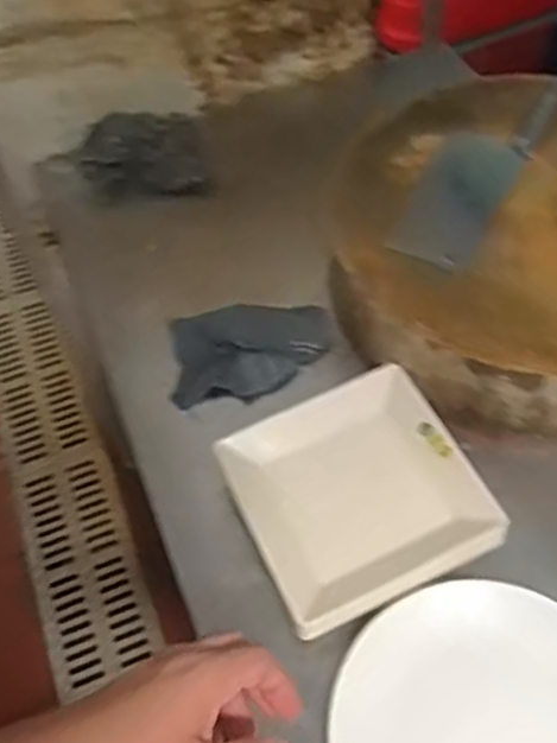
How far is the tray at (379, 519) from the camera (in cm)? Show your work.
Endpoints: (254, 544), (456, 442)
True size ~ 19.4 cm
Size in the image = sqrt((456 - 254)**2 + (544 - 442)**2) = 226 px
Focal length ~ 810 px
Distance = focal length * true size / size in the image = 810 * 19.4 / 226 = 69.5 cm
